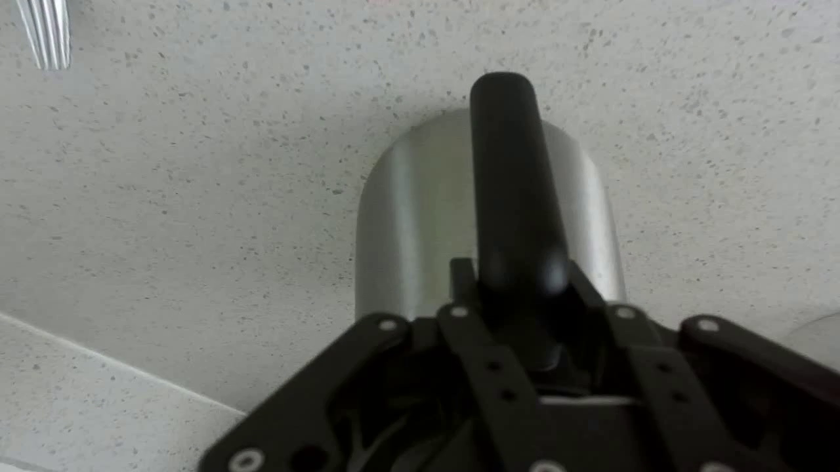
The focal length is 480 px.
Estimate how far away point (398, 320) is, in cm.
12.2
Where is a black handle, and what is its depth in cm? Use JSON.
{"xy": [523, 254], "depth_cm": 14.6}
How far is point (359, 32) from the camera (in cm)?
24.9
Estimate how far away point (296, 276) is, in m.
0.38
